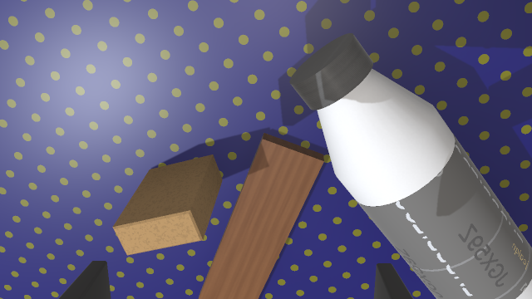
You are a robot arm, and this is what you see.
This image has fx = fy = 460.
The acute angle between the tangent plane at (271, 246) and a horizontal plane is 0°.
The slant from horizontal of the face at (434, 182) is 21°.
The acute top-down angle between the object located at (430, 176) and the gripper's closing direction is 51°.
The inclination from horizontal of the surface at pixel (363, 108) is 25°.
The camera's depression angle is 64°.
